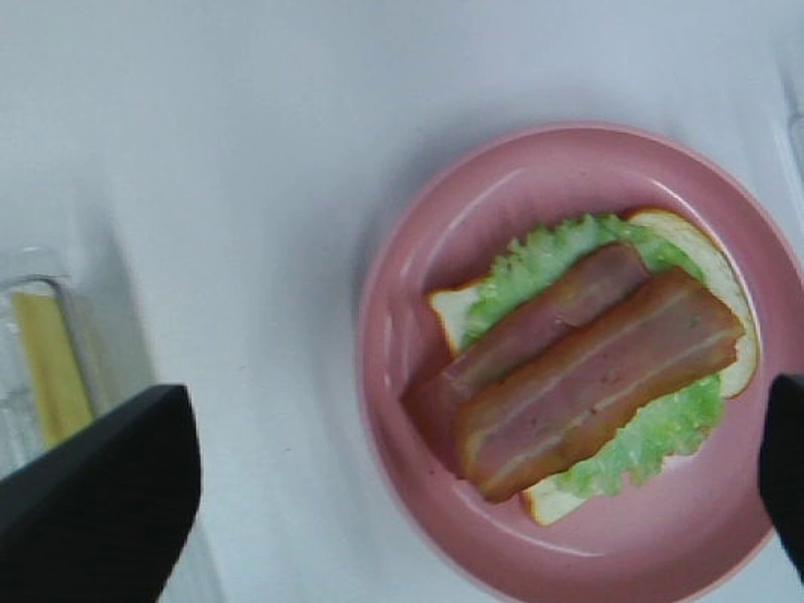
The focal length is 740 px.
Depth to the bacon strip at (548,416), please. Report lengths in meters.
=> 0.301 meters
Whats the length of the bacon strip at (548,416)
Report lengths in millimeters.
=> 133 millimeters
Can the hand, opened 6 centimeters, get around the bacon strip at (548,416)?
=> yes
